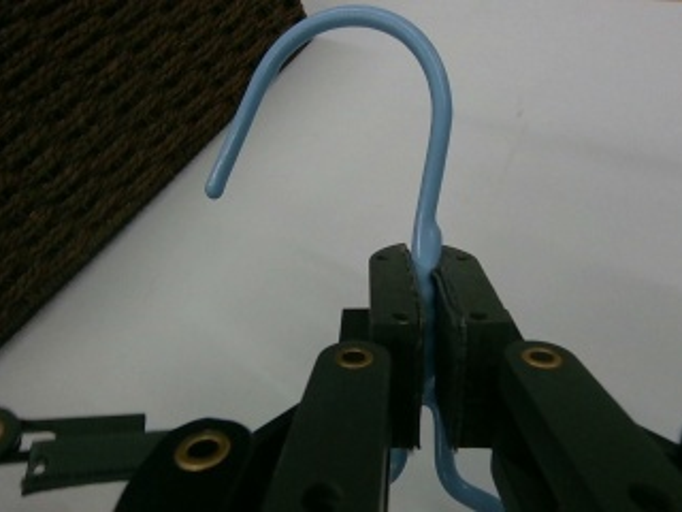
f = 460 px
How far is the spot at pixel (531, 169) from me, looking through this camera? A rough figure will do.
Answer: That's 19 centimetres.
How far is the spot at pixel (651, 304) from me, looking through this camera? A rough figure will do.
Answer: That's 15 centimetres.
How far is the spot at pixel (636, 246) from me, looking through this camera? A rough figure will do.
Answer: That's 16 centimetres.
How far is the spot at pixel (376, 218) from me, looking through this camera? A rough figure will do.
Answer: That's 21 centimetres.
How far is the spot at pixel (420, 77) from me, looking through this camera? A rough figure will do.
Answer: That's 25 centimetres.
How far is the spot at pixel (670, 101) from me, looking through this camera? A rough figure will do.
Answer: That's 19 centimetres.
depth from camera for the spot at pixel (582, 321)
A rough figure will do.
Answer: I'd say 15 centimetres.
